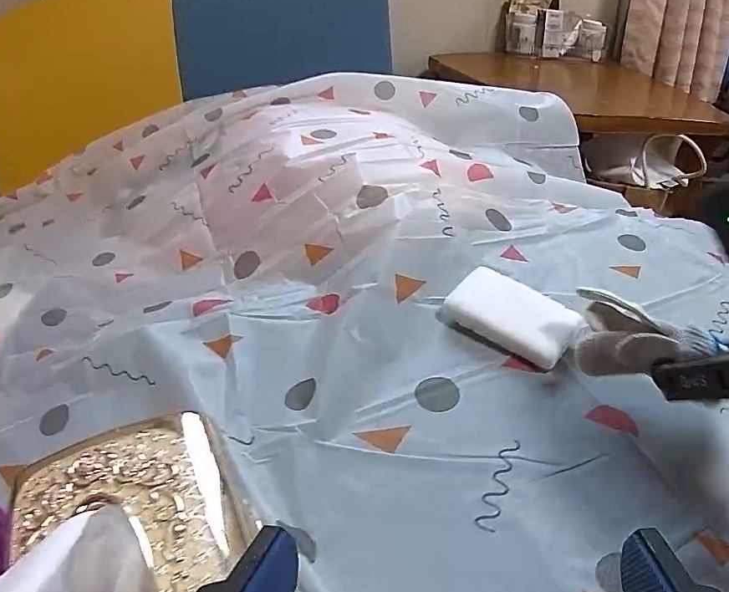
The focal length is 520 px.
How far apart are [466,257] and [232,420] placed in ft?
0.799

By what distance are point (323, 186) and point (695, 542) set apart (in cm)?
43.9

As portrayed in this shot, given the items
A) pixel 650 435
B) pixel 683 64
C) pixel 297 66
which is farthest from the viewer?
pixel 683 64

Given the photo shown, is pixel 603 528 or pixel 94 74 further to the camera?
pixel 94 74

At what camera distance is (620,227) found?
1.683 ft

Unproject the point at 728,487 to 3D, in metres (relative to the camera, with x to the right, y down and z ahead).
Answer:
(0.238, 0.119, 0.257)

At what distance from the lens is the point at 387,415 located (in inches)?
13.23

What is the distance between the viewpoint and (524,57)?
1.172 meters

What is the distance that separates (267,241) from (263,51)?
0.490m

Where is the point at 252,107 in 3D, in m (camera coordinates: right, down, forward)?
(-0.170, -0.279, 0.708)

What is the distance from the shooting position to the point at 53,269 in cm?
54.3

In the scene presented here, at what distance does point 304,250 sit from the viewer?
0.479 metres

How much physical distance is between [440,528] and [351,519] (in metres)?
0.052

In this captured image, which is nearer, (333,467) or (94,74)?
(333,467)

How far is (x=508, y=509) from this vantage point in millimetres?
272

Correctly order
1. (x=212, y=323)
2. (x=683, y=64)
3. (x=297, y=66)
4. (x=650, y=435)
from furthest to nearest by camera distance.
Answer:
(x=683, y=64) → (x=297, y=66) → (x=212, y=323) → (x=650, y=435)

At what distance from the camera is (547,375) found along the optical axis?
1.155 ft

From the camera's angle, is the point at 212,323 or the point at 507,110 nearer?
the point at 212,323

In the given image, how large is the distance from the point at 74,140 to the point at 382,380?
0.759 meters

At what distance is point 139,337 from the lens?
0.397 m

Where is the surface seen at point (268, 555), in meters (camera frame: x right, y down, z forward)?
(-0.022, 0.054, 0.098)

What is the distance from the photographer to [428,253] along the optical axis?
434mm

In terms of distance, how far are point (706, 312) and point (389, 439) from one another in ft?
1.046
